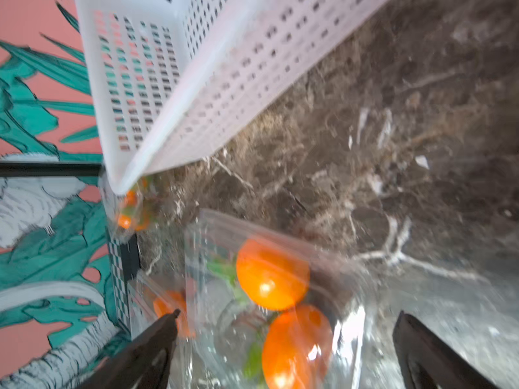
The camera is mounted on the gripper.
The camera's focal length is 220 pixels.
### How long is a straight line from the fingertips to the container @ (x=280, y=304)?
8.6 cm.

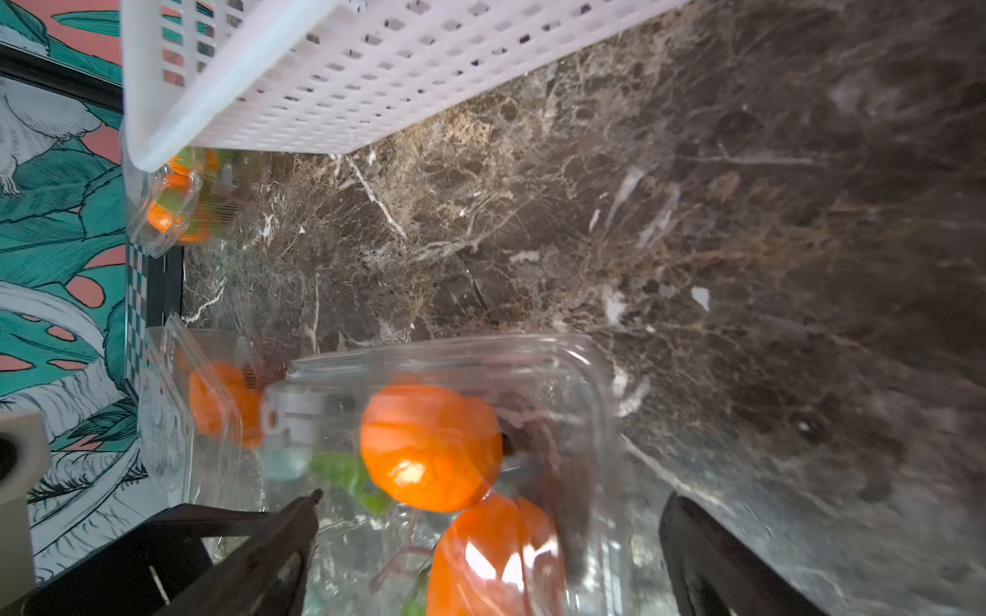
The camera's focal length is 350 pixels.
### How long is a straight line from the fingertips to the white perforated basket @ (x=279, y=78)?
15.1 cm.

